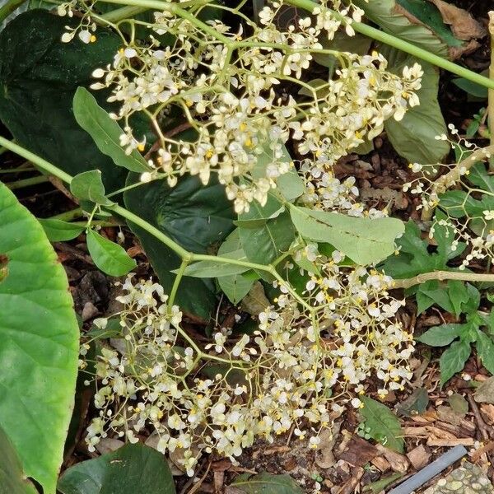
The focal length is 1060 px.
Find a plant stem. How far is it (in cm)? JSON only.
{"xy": [491, 90], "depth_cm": 84.6}
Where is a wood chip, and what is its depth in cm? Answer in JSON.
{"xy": [358, 452], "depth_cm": 82.8}
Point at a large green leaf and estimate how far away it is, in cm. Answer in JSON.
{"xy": [184, 227], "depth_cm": 79.6}
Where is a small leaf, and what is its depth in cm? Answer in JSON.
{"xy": [350, 233], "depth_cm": 65.7}
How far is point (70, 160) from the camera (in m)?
0.76
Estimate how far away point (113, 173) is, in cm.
77.0
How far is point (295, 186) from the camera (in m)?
0.70
